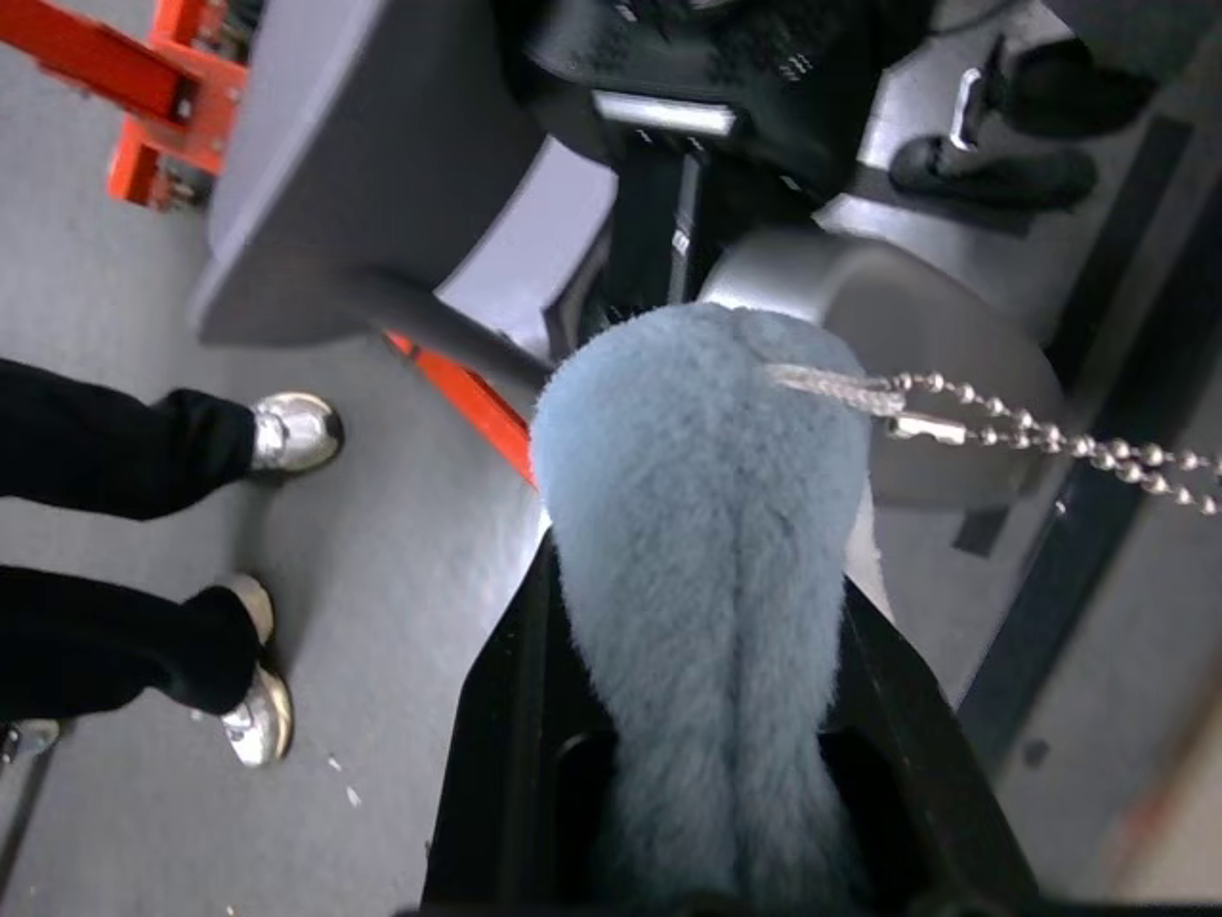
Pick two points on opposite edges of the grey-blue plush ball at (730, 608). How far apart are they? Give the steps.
Real size ≈ 2.5 cm
Endpoints: (565, 606), (842, 610)
Size in the image = √((842 − 565)² + (610 − 606)²) = 277 px
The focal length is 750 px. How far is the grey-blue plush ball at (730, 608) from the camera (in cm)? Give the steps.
Depth = focal length × real size / size in the image = 750 × 2.5 / 277 = 6.8 cm
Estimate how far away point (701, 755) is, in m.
0.061
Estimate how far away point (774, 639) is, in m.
0.065
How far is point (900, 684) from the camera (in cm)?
6.5
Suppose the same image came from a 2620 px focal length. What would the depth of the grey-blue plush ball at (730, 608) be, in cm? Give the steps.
Depth = focal length × real size / size in the image = 2620 × 2.5 / 277 = 23.6 cm
